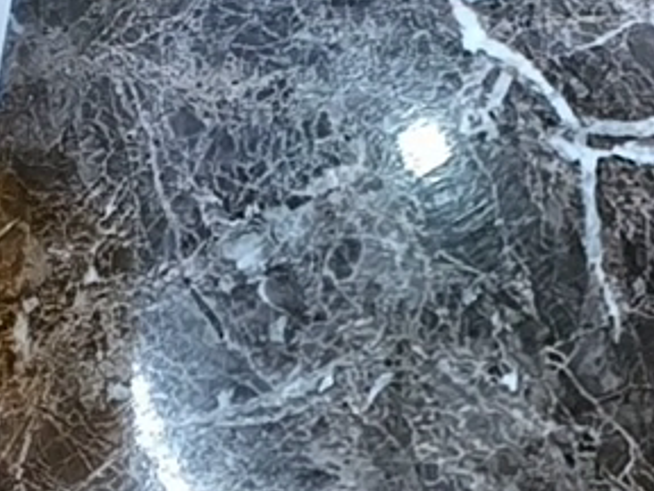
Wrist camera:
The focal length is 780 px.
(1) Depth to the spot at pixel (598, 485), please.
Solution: around 15.6 centimetres
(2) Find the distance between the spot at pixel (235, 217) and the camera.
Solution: around 21.2 centimetres
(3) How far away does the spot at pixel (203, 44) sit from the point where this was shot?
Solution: around 23.7 centimetres
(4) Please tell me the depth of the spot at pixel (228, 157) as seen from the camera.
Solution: around 21.9 centimetres
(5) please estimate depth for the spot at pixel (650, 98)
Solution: around 18.0 centimetres
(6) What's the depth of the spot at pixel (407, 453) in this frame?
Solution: around 17.4 centimetres
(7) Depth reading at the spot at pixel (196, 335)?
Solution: around 20.4 centimetres
